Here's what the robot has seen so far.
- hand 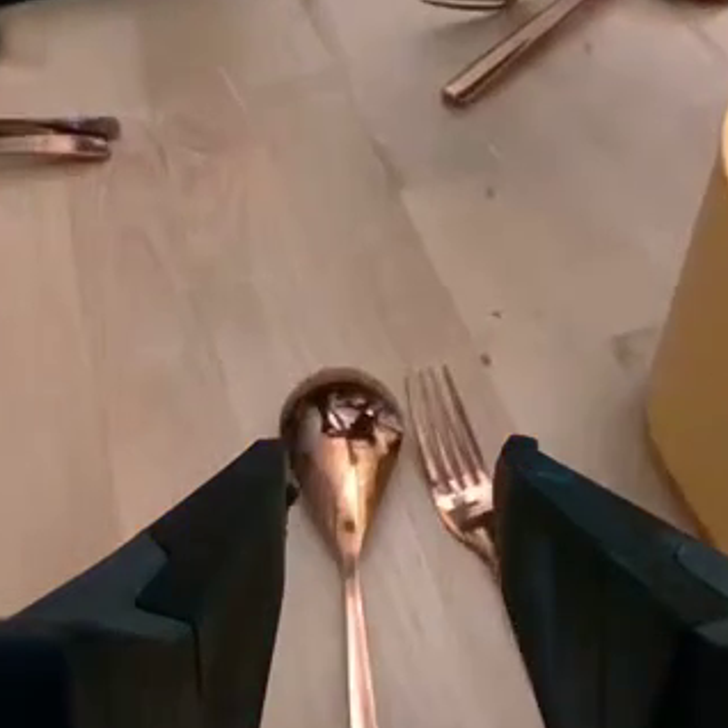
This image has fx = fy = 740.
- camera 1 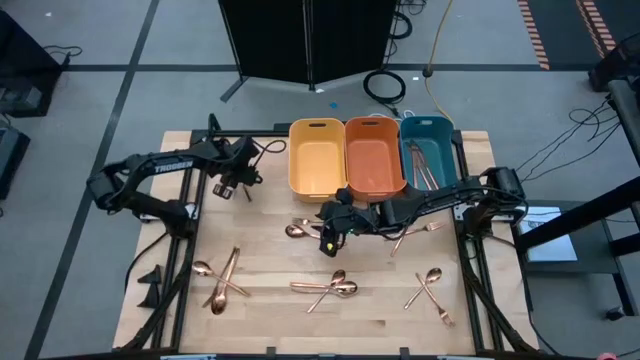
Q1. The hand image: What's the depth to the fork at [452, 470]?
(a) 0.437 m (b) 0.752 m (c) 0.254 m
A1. c

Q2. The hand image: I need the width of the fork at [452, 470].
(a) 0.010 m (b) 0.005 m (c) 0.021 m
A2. c

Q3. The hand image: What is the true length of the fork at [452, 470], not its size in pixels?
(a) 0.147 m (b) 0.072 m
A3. b

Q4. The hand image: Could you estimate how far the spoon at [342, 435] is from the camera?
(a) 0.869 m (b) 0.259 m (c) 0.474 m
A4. b

